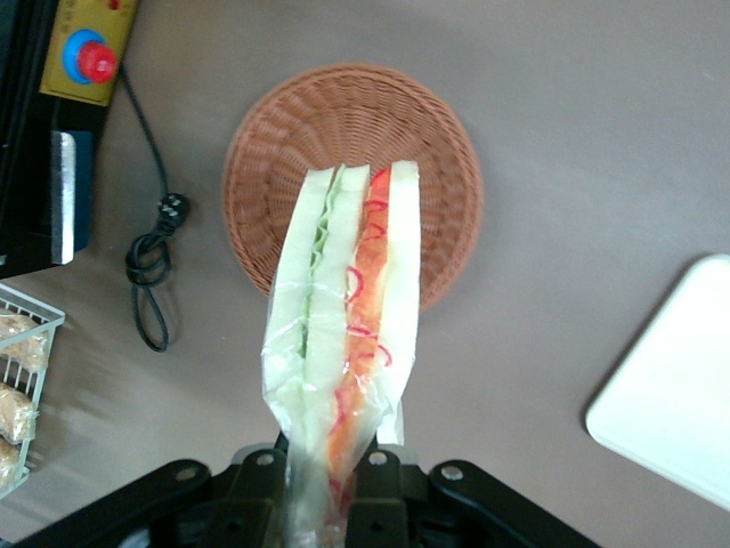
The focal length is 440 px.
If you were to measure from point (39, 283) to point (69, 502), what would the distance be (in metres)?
0.373

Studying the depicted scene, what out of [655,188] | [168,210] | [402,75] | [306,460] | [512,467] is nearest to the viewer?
[306,460]

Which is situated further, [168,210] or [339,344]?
[168,210]

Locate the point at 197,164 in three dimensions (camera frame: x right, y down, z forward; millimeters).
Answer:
(-217, -146, 561)

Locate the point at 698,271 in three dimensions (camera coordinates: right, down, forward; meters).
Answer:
(0.373, -0.010, 0.496)

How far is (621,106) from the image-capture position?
473 millimetres

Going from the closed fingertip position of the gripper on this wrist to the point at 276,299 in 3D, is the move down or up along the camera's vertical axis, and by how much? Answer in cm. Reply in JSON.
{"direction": "up", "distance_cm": 4.6}

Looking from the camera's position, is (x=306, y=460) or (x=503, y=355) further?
(x=503, y=355)

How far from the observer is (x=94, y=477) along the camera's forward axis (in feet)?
2.319

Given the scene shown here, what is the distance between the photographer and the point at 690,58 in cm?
45.4

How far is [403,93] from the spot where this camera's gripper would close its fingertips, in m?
0.386

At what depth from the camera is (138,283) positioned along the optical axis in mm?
588

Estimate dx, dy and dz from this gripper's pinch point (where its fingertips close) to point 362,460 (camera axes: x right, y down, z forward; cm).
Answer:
(1.1, -0.5, -4.8)

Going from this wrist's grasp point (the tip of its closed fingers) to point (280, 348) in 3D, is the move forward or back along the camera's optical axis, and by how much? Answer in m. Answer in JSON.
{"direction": "back", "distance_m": 0.028}

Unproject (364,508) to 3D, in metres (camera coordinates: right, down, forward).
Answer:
(-0.001, 0.046, 0.089)

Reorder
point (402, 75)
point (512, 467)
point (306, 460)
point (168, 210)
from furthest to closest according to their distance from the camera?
point (512, 467) > point (168, 210) > point (402, 75) > point (306, 460)

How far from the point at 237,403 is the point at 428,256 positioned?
34.8 centimetres

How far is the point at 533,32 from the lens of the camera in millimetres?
470

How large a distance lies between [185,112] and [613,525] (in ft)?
2.532

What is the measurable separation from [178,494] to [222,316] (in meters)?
0.529

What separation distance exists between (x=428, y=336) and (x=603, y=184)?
26.9cm

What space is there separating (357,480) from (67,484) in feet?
2.735

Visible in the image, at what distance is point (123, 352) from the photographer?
2.116 feet

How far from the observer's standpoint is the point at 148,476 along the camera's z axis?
10.8 cm

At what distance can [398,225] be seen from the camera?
6.29 inches

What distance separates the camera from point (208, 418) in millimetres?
648

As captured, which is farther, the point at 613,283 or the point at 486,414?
the point at 486,414
